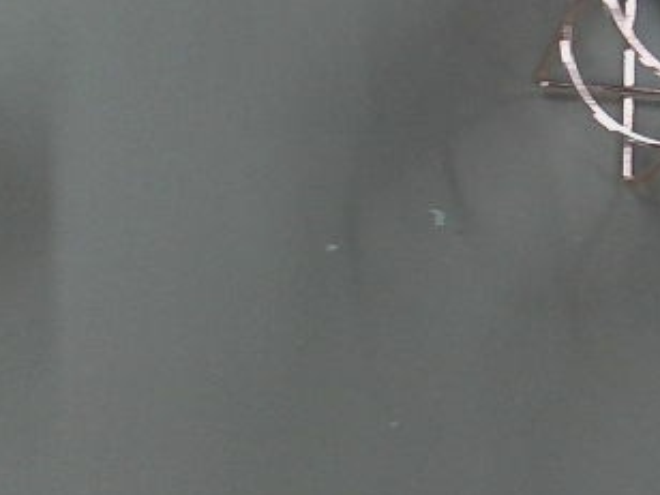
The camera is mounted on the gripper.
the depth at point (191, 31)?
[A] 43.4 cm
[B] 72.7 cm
[A]
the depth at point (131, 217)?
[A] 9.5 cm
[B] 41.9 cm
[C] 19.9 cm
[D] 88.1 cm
[B]
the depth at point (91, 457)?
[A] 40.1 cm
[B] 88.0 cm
[A]
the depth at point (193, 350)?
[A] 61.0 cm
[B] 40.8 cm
[B]
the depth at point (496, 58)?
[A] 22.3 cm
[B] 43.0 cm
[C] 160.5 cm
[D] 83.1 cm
[B]
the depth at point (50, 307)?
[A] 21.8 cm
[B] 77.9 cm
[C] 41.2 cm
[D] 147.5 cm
[C]
